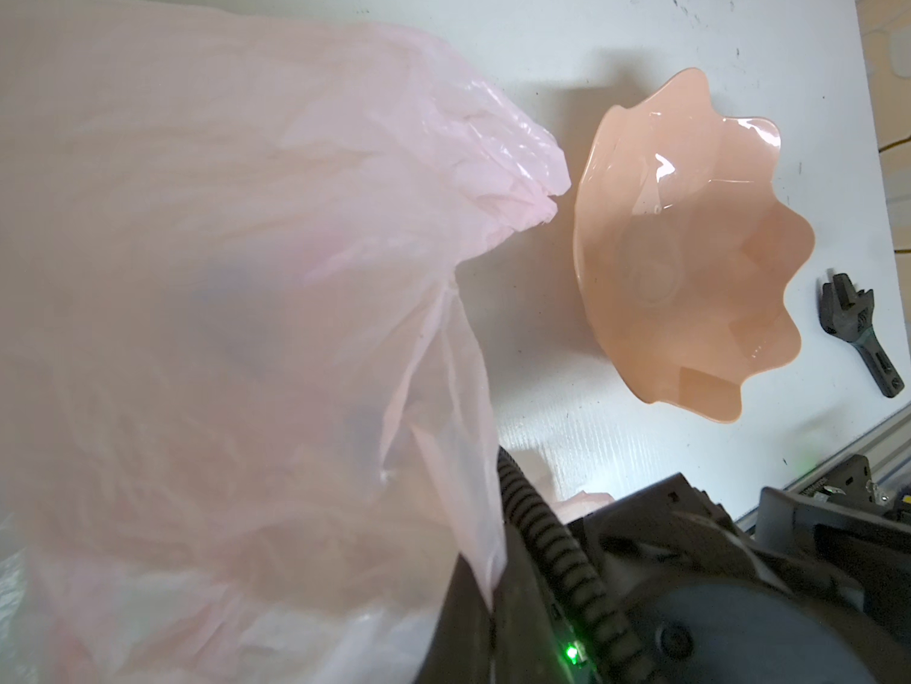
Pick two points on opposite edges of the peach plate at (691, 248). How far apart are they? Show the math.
True span ≈ 23.3 cm
Opposite edges: (641, 103), (740, 391)
Span in pixels = √((740 − 641)² + (391 − 103)²) = 305 px
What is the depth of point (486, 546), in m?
0.08
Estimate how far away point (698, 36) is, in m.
0.40
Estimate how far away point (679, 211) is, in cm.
37.8
